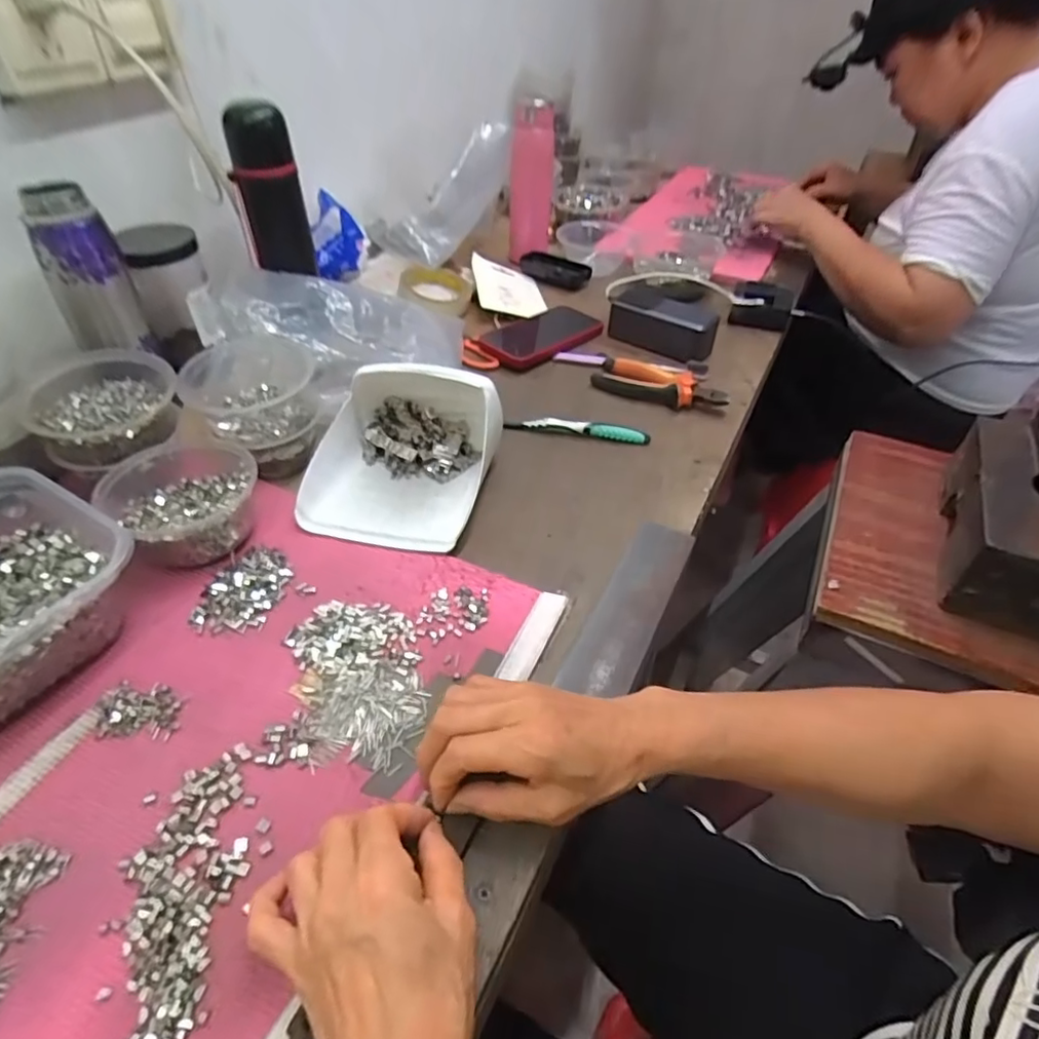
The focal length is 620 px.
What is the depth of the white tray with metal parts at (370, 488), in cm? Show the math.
Endpoints: (310, 459), (493, 458)
Physical size ≈ 16.4 cm
Apparent size = √((493 - 310)² + (459 - 458)²) = 183 px
Distance from the camera = focal length · physical size / apparent size = 620 · 16.4 / 183 = 55.6 cm
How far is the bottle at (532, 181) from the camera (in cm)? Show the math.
Endpoints: (532, 99), (531, 251)
Physical size ≈ 24.9 cm
Apparent size = √((532 - 531)² + (251 - 99)²) = 152 px
Distance from the camera = focal length · physical size / apparent size = 620 · 24.9 / 152 = 101.6 cm
